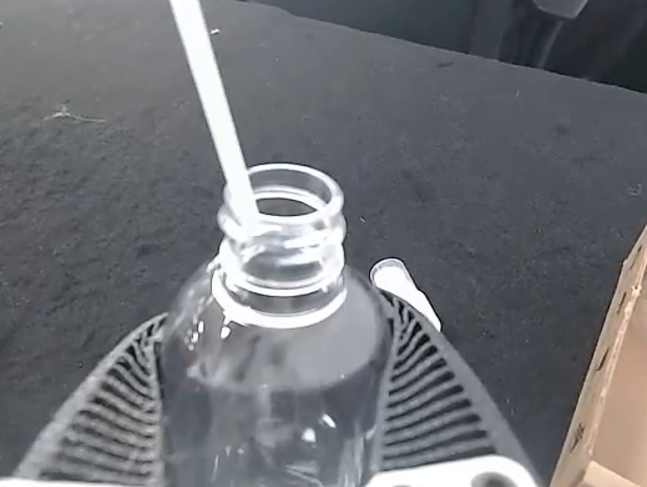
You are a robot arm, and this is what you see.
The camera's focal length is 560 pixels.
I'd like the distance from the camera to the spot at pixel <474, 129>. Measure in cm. 39.8 centimeters
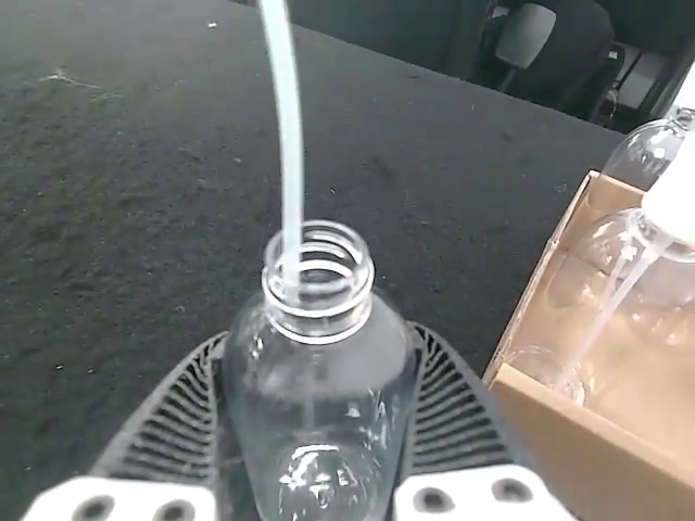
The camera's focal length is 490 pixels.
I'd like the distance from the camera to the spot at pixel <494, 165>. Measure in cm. 34.3 centimeters
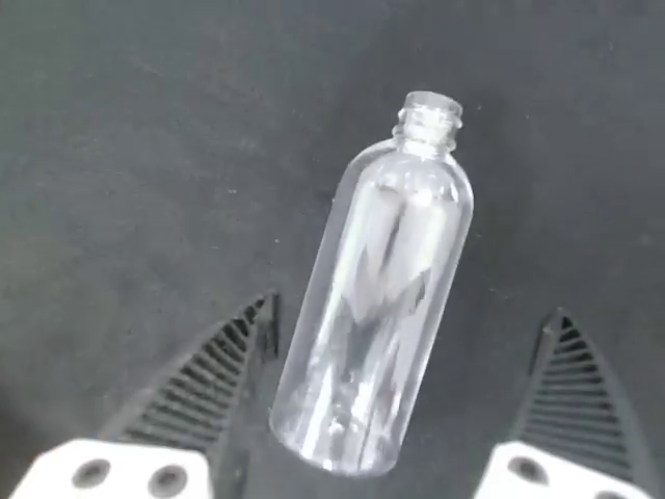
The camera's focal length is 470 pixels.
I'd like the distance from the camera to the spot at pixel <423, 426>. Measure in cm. 16.0 centimeters
